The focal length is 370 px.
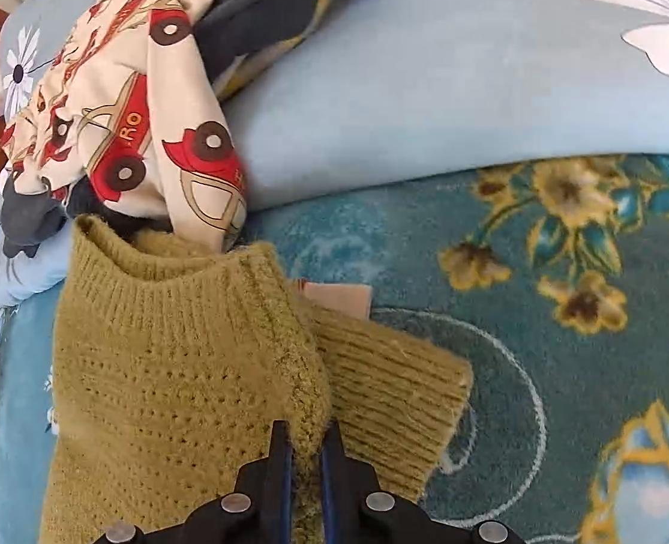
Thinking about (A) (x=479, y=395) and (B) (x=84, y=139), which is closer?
(A) (x=479, y=395)

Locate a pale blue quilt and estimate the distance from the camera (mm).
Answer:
(452, 74), 163 mm

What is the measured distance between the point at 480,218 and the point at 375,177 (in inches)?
2.32

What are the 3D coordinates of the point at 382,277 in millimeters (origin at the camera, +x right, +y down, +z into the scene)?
(24, 2, 181)

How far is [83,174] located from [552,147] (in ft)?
0.935

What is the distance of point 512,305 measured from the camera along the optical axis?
5.84 inches

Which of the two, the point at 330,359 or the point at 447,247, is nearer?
the point at 330,359

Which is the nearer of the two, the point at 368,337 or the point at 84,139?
the point at 368,337

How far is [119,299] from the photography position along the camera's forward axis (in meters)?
0.184

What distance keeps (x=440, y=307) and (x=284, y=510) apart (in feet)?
0.376

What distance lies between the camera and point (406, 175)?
0.621 feet

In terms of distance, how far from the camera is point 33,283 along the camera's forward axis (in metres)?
0.341

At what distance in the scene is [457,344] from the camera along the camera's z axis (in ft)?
0.499

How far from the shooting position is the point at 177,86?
177 millimetres

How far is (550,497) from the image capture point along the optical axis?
107 millimetres

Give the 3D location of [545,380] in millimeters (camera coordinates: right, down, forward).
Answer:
(88, 41, 129)

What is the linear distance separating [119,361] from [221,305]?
0.081 meters

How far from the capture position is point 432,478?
0.429 feet
